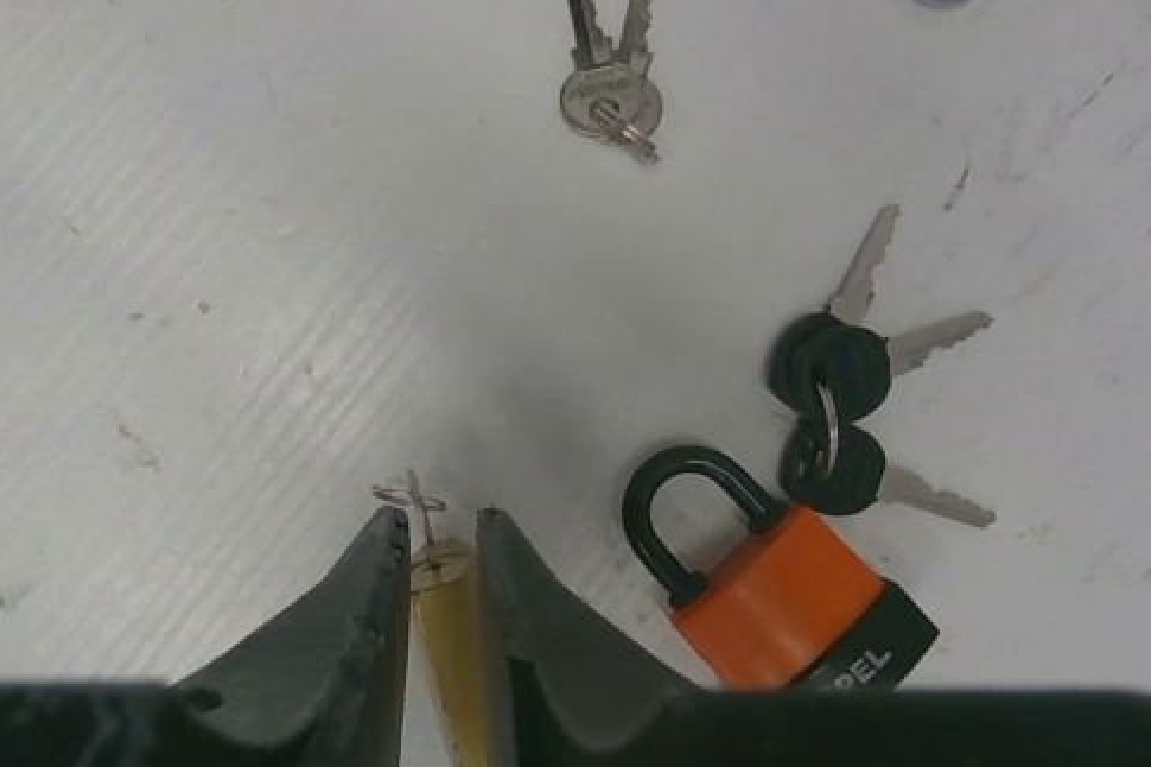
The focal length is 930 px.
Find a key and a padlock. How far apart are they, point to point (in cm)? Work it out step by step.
Key: pixel (608, 98), depth ≈ 21.8 cm
Padlock: pixel (793, 613), depth ≈ 20.4 cm
Gap across the image ≈ 12.5 cm
Depth gap = 21.8 - 20.4 = 1.4 cm
Straight-line distance = √(gap across the image² + depth gap²) = √(12.5² + 1.4²) = 12.6 cm
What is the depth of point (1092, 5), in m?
0.22
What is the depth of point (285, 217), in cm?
22.2
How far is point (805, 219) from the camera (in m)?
0.22
